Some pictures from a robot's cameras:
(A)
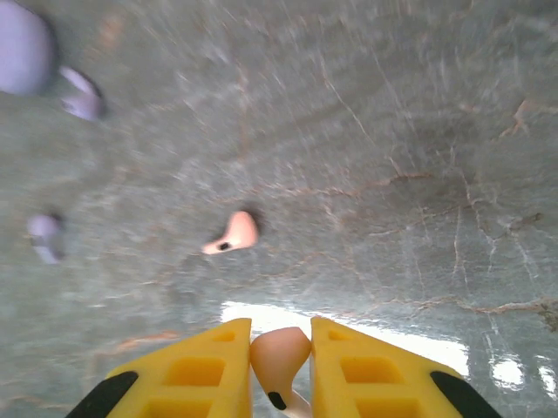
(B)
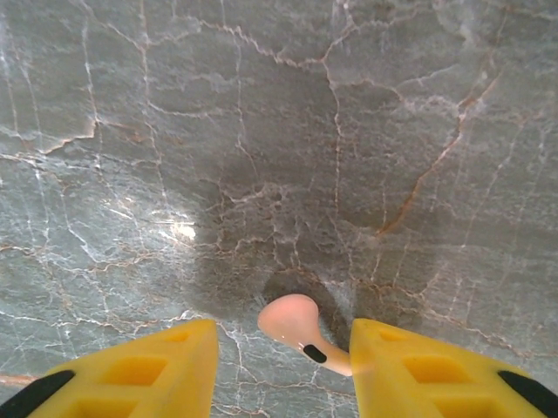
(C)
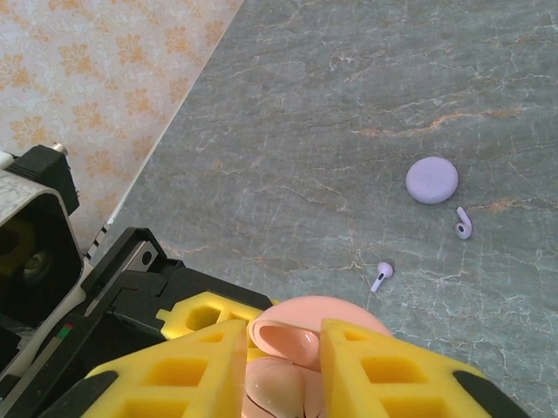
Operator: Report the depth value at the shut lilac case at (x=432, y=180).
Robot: 34.1cm.
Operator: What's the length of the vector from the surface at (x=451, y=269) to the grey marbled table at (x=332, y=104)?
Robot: 25.8cm.
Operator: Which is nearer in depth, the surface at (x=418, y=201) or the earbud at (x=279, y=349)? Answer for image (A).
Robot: The earbud at (x=279, y=349).
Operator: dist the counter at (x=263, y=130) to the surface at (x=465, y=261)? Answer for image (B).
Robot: 6.0cm.
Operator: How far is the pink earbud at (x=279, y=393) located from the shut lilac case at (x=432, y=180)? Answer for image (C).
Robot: 29.5cm.
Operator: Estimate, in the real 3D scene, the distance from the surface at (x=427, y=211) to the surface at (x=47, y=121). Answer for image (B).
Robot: 9.8cm.
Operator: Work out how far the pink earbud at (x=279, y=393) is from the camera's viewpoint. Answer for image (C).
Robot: 10.2cm.
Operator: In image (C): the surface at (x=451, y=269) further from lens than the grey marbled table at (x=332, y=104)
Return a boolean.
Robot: False
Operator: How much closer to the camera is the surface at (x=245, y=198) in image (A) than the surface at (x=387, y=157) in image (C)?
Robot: 23.3cm.
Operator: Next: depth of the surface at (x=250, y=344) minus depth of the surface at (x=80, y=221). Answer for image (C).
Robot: -56.3cm.
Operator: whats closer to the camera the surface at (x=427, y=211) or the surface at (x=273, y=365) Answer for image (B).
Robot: The surface at (x=427, y=211).
